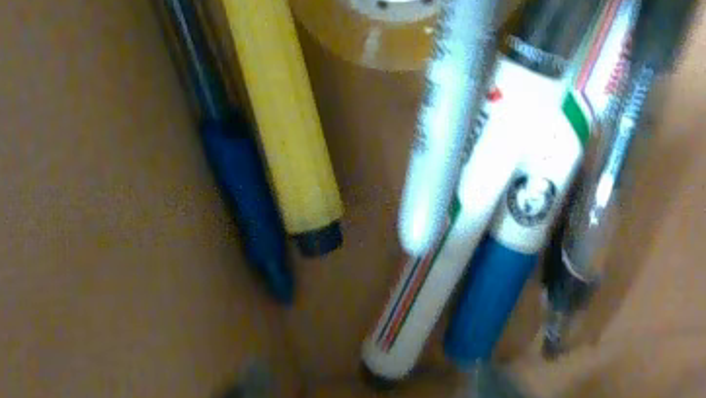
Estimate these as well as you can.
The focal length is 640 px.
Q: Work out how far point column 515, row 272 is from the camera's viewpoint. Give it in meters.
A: 0.158m
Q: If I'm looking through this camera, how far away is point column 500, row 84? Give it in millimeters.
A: 135mm
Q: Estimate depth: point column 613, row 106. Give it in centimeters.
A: 13.5cm
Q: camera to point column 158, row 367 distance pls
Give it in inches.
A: 5.0in
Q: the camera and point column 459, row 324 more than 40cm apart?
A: No
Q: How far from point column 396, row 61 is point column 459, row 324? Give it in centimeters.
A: 7.2cm
